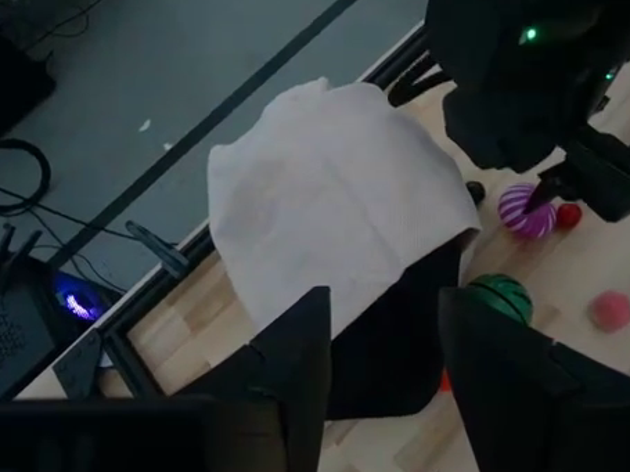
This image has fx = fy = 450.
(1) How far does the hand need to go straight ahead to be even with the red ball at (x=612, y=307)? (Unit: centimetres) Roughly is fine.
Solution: That'd be 24 centimetres.
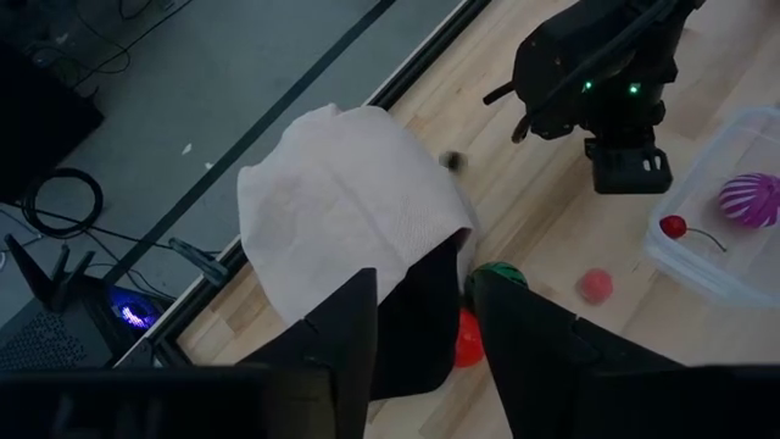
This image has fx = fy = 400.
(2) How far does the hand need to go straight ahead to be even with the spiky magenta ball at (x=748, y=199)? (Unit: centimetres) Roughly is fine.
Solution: That'd be 27 centimetres.
